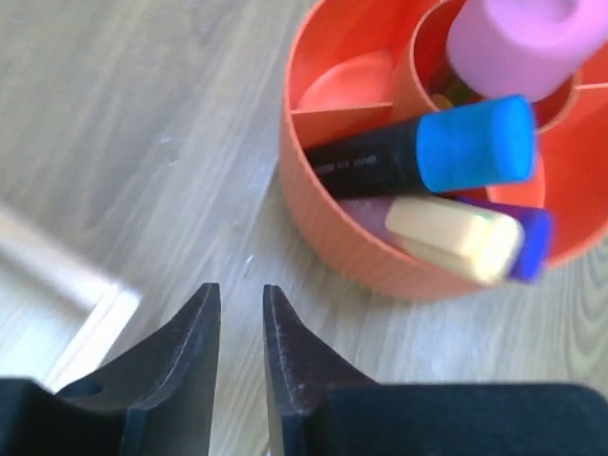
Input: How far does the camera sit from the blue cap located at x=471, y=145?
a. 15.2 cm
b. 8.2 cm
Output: a
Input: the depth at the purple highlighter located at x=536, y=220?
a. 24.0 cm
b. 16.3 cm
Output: b
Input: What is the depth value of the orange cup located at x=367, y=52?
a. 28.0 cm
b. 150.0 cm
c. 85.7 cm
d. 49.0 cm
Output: a
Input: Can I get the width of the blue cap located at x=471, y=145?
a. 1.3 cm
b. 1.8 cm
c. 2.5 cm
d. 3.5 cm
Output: d
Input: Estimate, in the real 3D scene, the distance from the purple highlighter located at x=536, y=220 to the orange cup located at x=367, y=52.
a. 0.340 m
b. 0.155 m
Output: b
